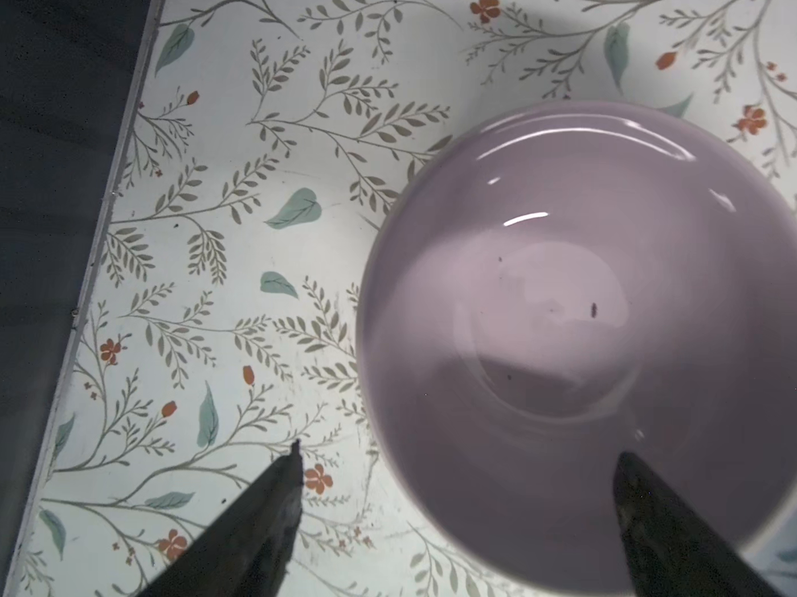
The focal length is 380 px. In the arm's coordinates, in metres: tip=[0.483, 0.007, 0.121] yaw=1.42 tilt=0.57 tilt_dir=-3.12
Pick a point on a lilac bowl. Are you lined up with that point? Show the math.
Lilac bowl: pixel (595, 305)
Spot straight below the gripper: (470, 389)
Gap right in the picture ~ 0.061 m
Gap up in the picture ~ 0.037 m
Picture right, in the arm's axes = (cos(yaw), sin(yaw)) = (cos(1.42), sin(1.42)) = (0.150, 0.989)
Picture up, in the arm's axes = (-sin(yaw), cos(yaw)) = (-0.989, 0.150)
Move = gap right * picture right + gap up * picture up = 0.061 * (0.150, 0.989) + 0.037 * (-0.989, 0.150) = (-0.027, 0.066) m
Target = tip + move = (0.483, 0.007) + (-0.027, 0.066) = (0.456, 0.073) m
Length of the move = sqrt((-0.027)**2 + 0.066**2) = 0.071 m
Lined up (within 0.02 m)? 0.071 >= 0.02, so no
